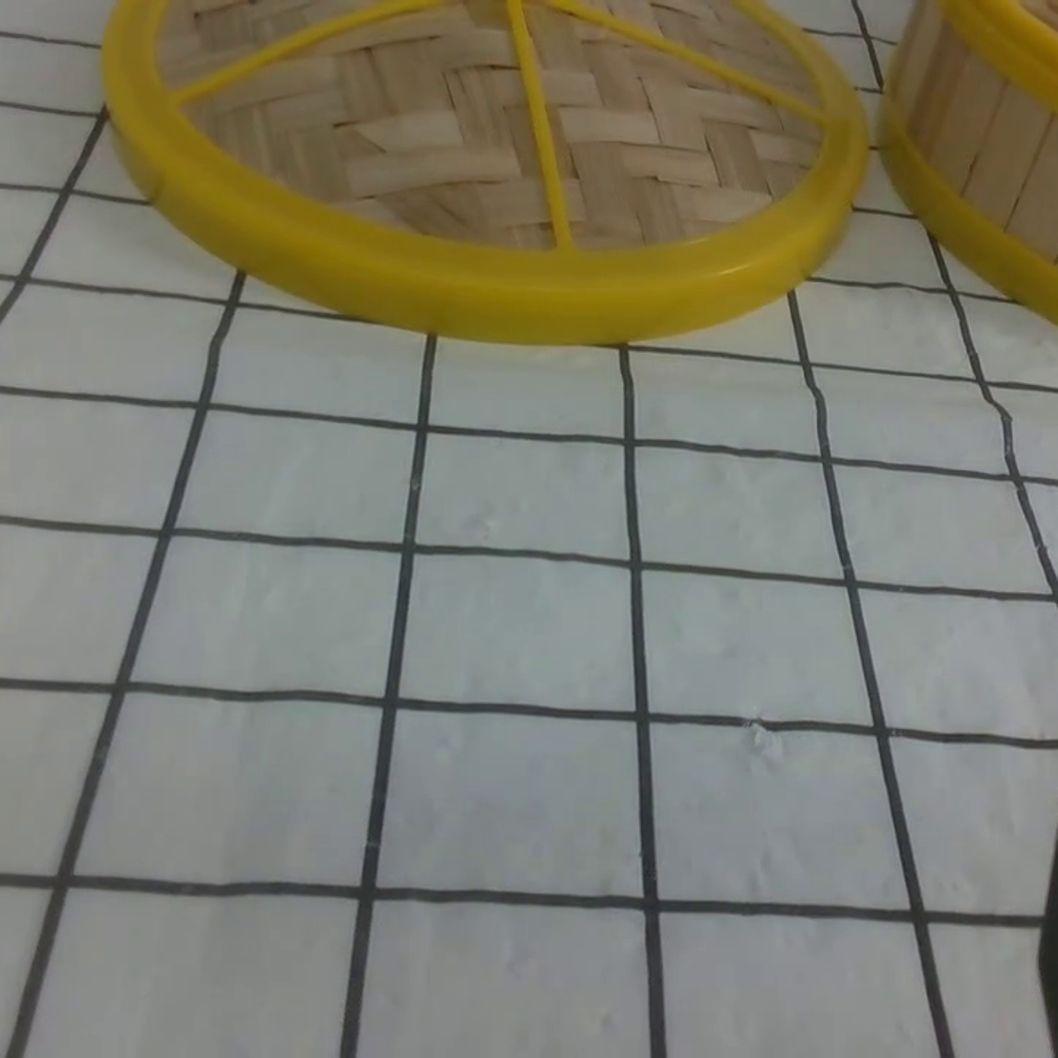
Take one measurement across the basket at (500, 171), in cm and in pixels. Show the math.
Real size ≈ 20.5 cm
Edges: (128, 171), (863, 171)
Size in pixels = 863 - 128 = 735 px
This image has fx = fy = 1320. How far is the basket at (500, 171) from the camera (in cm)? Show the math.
Distance from the camera = focal length * real size / size in pixels = 1320 * 20.5 / 735 = 36.8 cm
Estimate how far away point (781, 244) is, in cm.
35.7
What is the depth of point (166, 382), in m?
0.30
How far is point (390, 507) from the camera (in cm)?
28.6
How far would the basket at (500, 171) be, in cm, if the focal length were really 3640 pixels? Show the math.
Distance from the camera = focal length * real size / size in pixels = 3640 * 20.5 / 735 = 101.5 cm
